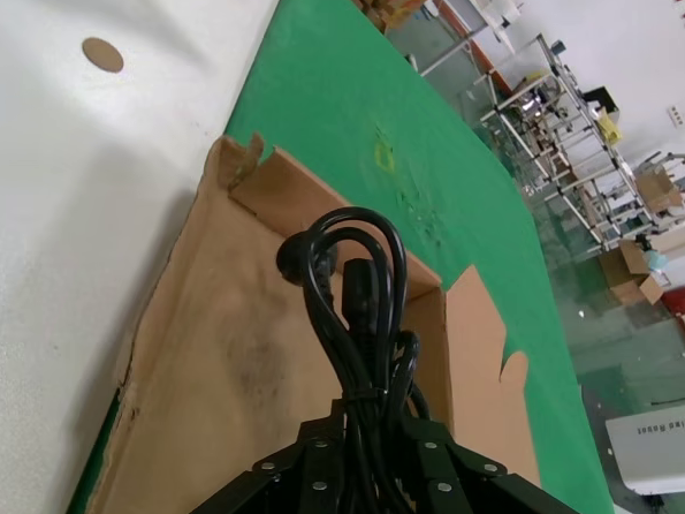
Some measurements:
Is the spot at pixel (x=16, y=233) further back in the scene than the box floor at (x=217, y=377)?
Nope.
